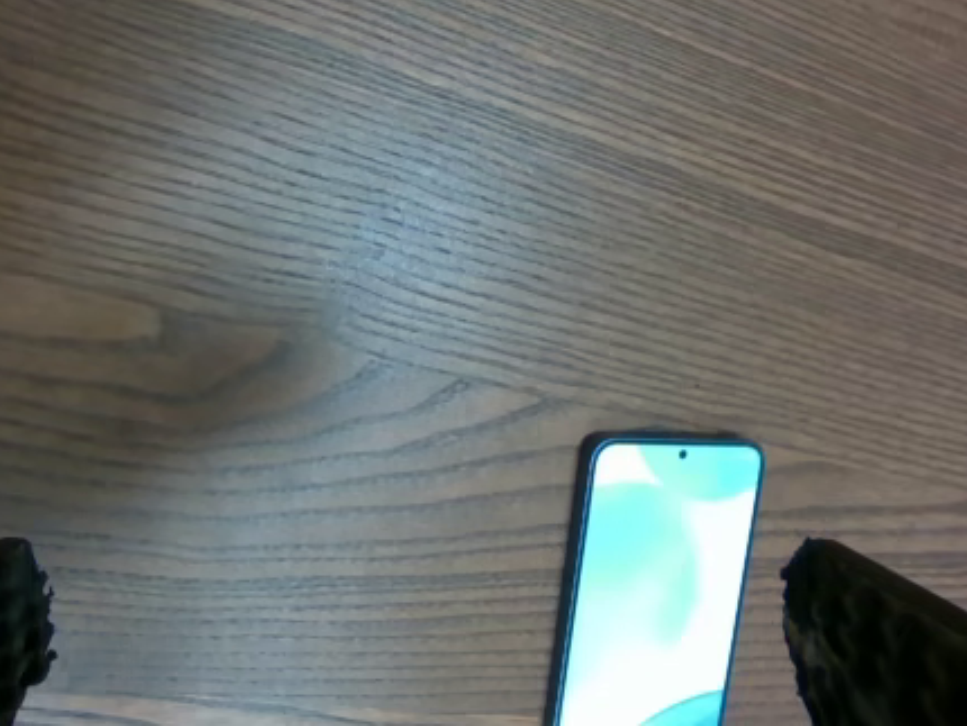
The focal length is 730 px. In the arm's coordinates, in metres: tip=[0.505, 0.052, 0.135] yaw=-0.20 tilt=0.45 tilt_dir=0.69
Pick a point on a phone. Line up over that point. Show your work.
Phone: at (666, 491)
Going straight down, the gripper lands at: (260, 382)
Gap right in the picture ≈ 0.144 m
Gap up in the picture ≈ -0.045 m
Picture right, in the arm's axes = (cos(yaw), sin(yaw)) = (cos(-0.20), sin(-0.20)) = (0.980, -0.199)
Picture up, in the arm's axes = (-sin(yaw), cos(yaw)) = (0.199, 0.980)
Move = gap right × picture right + gap up × picture up = 0.144 × (0.980, -0.199) + (-0.045) × (0.199, 0.980) = (0.132, -0.073) m
New position = tip + move = (0.505, 0.052) + (0.132, -0.073) = (0.637, -0.021) m
Length of the move = √(0.132² + (-0.073)²) = 0.151 m
Lined up before the move (within 0.02 m)? 0.151 ≥ 0.02, so no
